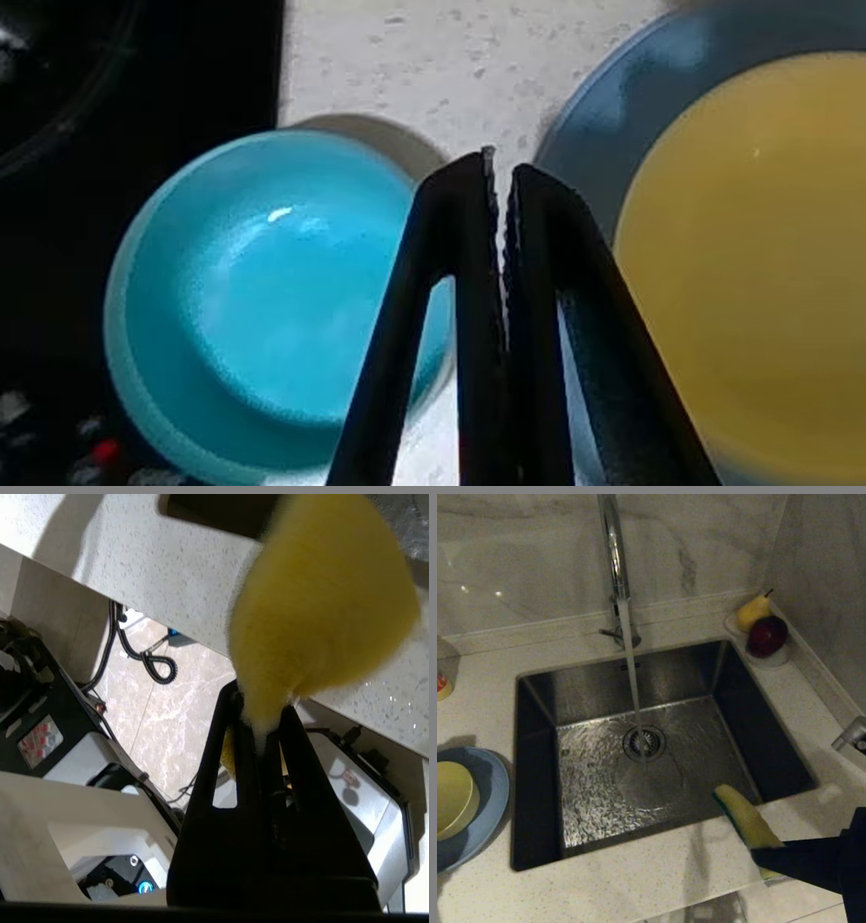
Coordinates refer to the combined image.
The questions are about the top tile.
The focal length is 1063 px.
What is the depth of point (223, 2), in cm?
41.5
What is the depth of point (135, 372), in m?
0.343
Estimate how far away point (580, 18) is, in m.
0.379
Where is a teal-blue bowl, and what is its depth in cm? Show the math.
Position in the image: (257, 294)
Edge pixels: (185, 472), (297, 131)
Size in pixels = √((297 − 185)² + (472 − 131)²) = 359 px
Physical size ≈ 11.9 cm
Distance from the camera = focal length × physical size / size in pixels = 1063 × 11.9 / 359 = 35.2 cm
